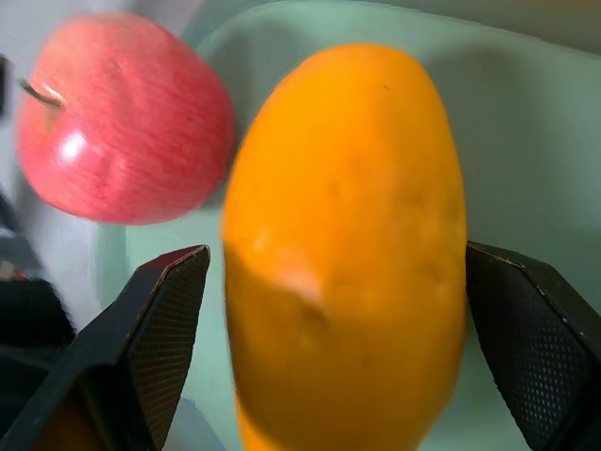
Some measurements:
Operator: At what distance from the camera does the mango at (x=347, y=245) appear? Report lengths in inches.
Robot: ~2.6 inches
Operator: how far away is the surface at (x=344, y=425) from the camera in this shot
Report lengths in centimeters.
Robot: ~6.7 centimeters
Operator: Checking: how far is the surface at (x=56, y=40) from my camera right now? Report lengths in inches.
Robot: ~4.6 inches
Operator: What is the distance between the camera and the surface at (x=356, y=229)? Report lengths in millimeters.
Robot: ~66 millimeters
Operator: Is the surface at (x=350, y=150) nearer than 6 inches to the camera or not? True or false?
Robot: True
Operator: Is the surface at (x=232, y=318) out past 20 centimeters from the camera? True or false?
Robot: False
